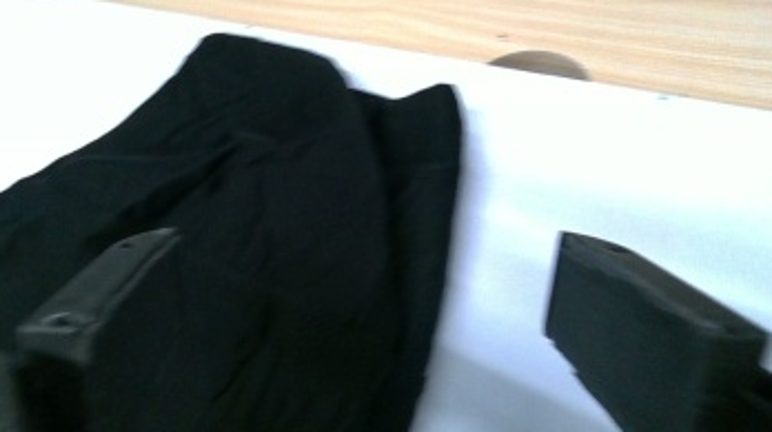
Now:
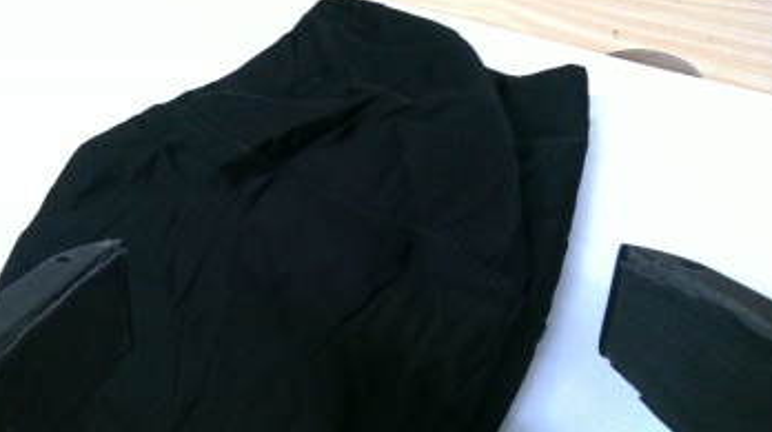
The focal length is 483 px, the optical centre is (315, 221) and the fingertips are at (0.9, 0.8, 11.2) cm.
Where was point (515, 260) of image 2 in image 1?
[381, 313]
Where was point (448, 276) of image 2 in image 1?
[308, 343]
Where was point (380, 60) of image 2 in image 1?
[253, 102]
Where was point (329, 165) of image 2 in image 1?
[197, 224]
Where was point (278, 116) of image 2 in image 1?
[144, 177]
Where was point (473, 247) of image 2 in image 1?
[333, 306]
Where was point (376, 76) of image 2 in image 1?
[248, 119]
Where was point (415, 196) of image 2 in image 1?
[279, 251]
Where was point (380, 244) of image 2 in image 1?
[245, 310]
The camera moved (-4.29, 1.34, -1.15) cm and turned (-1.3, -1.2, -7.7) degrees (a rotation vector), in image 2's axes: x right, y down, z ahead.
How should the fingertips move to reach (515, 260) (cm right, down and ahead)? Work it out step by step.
In image 1: (381, 313)
Lens distortion: small
Without the rotation = (381, 313) rotated by (1.3, 1.2, 7.7) degrees = (379, 311)
Shift in x = 379 - 515 = -136 px
Pixels from centre = 379 - 315 = 64 px
Depth = (focal length * move right - pixels from centre * move ahead) / shift = (483 * (-4.29) - 64 * (-1.15)) / (-136) = (-2072.07 - (-73.6)) / (-136) = -1998.47 / (-136) = 14.7 cm
Right of the camera = (x - centre x) * depth / focal length = (515 - 315) * 14.7 / 483 = 6.1 cm
Down from the camera = (y - centre y) * depth / focal length = (260 - 221) * 14.7 / 483 = 1.2 cm
From the fingertips = (right, down, depth) - fingertips = (6.1, 1.2, 14.7) - (0.9, 0.8, 11.2) = (5.2, 0.4, 3.5) cm
If I closed now, would that point be between the fingertips? no
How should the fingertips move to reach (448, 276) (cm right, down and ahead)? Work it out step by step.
In image 1: (308, 343)
Lens distortion: small
Without the rotation = (308, 343) rotated by (1.3, 1.2, 7.7) degrees = (303, 330)
Shift in x = 303 - 448 = -145 px
Pixels from centre = 303 - 315 = -12 px
Depth = (focal length * move right - pixels from centre * move ahead) / shift = (483 * (-4.29) - (-12) * (-1.15)) / (-145) = (-2072.07 - 13.8) / (-145) = -2085.87 / (-145) = 14.4 cm
Right of the camera = (x - centre x) * depth / focal length = (448 - 315) * 14.4 / 483 = 4.0 cm
Down from the camera = (y - centre y) * depth / focal length = (276 - 221) * 14.4 / 483 = 1.6 cm
From the fingertips = (right, down, depth) - fingertips = (4.0, 1.6, 14.4) - (0.9, 0.8, 11.2) = (3.1, 0.8, 3.2) cm
If I closed now, would that point be between the fingertips? no
